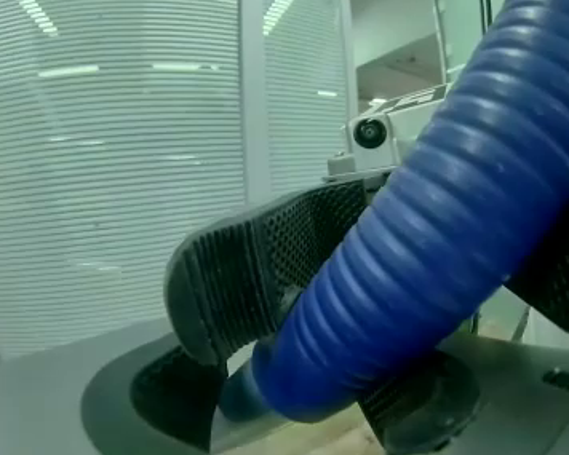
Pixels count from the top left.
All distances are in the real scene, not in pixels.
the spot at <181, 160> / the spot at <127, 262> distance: 42.3 centimeters.
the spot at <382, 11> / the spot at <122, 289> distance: 339.3 centimeters.
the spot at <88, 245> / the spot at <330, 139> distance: 105.0 centimeters.
